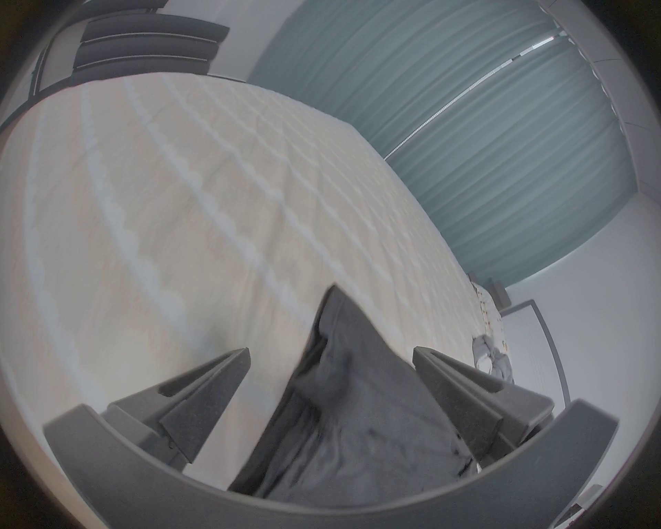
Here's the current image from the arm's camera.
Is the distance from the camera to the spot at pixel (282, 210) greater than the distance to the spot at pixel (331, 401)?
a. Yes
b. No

a.

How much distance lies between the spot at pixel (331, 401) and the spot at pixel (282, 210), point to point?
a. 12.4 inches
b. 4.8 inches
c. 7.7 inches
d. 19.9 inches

c.

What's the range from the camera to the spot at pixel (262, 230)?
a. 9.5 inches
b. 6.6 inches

b.

